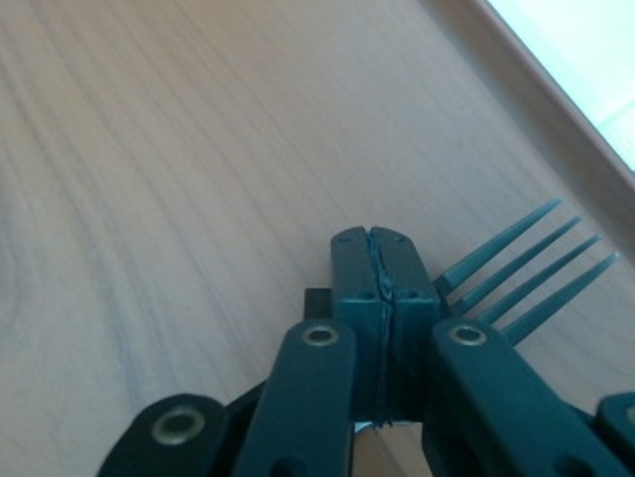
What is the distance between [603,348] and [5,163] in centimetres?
16.5

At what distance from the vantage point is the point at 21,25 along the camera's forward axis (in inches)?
5.13

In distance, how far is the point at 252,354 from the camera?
0.111 m

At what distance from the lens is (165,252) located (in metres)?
0.117

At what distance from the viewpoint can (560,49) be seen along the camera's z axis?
12.8 cm

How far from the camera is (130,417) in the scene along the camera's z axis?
4.29 inches

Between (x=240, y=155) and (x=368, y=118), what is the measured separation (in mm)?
37

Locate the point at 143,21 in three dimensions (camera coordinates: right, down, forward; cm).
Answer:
(-5.1, -6.4, 13.0)

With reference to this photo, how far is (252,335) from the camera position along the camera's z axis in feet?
0.367

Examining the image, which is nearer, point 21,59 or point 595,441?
point 595,441

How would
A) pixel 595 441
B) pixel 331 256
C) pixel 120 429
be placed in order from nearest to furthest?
1. pixel 595 441
2. pixel 331 256
3. pixel 120 429

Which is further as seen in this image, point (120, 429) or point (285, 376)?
point (120, 429)

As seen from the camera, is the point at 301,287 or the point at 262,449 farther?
the point at 301,287

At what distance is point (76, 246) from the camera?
0.117m

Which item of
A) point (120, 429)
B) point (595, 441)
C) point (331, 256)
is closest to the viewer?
point (595, 441)

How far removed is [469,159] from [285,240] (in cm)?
5.5

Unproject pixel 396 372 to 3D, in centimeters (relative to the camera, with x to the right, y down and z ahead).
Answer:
(1.4, 2.3, 7.6)

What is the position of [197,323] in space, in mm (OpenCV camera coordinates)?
(-30, 22, 113)

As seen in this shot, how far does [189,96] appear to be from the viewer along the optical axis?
4.92 inches

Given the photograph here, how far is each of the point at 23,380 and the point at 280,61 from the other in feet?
0.352

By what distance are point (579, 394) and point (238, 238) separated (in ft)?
0.308

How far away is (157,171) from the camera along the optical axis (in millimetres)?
121

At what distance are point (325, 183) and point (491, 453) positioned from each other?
8.2 centimetres
